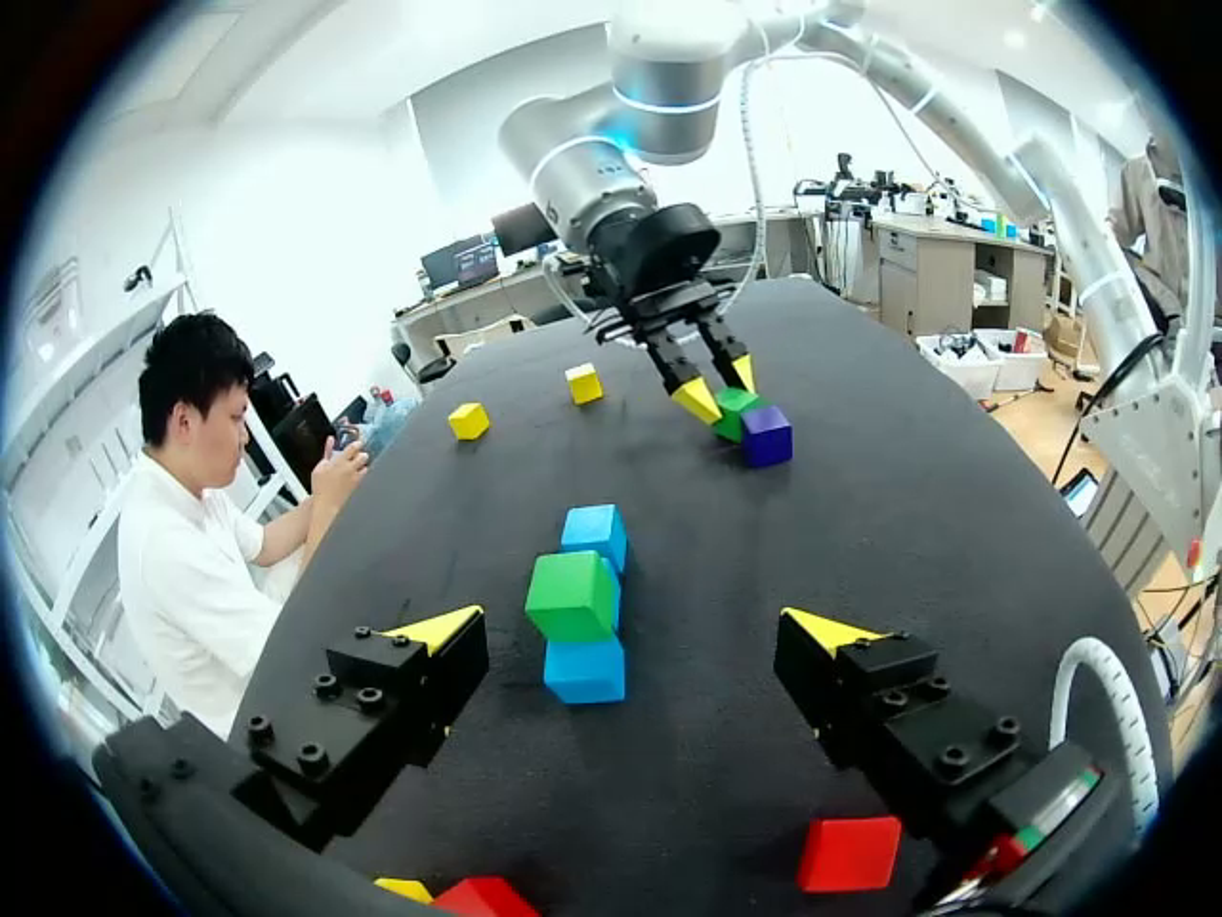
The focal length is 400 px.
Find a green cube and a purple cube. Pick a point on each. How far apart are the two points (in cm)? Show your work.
Green cube: pixel (569, 600), depth ≈ 15.9 cm
Purple cube: pixel (766, 428), depth ≈ 26.4 cm
Offset across the image ≈ 14.4 cm
Depth offset = 26.4 − 15.9 = 10.5 cm
Straight-line distance = √(offset across the image² + depth offset²) = √(14.4² + 10.5²) = 17.8 cm
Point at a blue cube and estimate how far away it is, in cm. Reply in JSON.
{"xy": [583, 673], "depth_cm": 16.0}
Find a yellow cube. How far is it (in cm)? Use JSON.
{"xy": [468, 421], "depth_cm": 41.6}
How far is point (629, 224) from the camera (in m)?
0.275
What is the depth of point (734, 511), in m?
0.255
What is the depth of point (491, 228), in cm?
267.8
